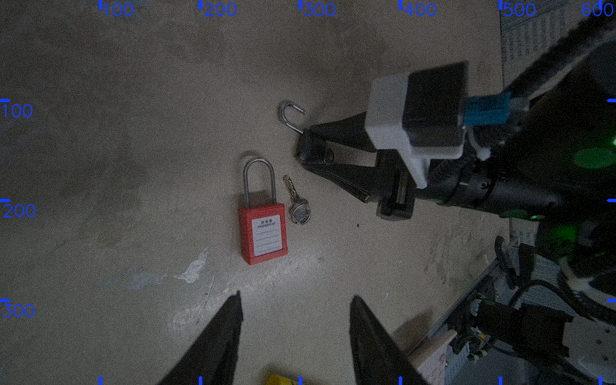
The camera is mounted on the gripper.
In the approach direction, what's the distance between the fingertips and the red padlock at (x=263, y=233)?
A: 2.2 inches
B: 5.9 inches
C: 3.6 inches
C

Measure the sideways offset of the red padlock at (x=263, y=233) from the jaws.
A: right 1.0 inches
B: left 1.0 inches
B

